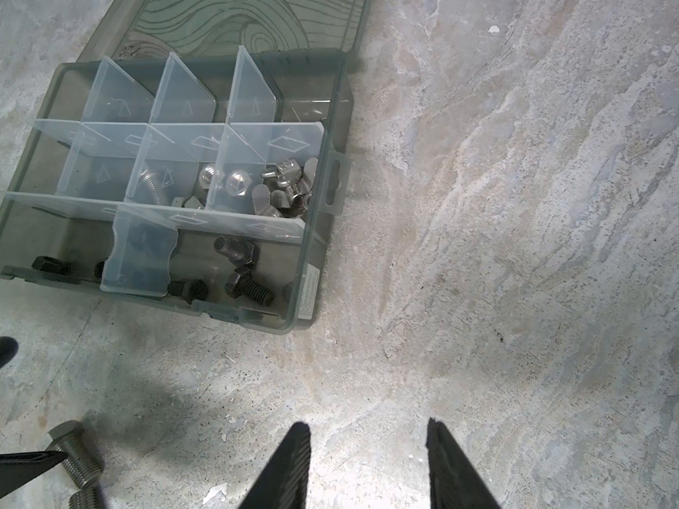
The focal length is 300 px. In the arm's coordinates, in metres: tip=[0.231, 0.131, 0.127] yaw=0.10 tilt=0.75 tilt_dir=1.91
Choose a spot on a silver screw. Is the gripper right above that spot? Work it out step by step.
Silver screw: at (82, 466)
Where the gripper would land: (399, 390)
Offset right in the picture ≈ -0.248 m
Offset up in the picture ≈ -0.057 m
Picture right, in the arm's axes = (cos(yaw), sin(yaw)) = (cos(0.10), sin(0.10)) = (0.995, 0.100)
Picture up, in the arm's axes = (-sin(yaw), cos(yaw)) = (-0.100, 0.995)
Move = offset right · picture right + offset up · picture up = -0.248 · (0.995, 0.100) + (-0.057) · (-0.100, 0.995) = (-0.241, -0.082) m
Target = tip + move = (0.231, 0.131) + (-0.241, -0.082) = (-0.010, 0.049) m
Length of the move = √((-0.241)² + (-0.082)²) = 0.255 m
Lined up (within 0.02 m)? 0.255 ≥ 0.02, so no
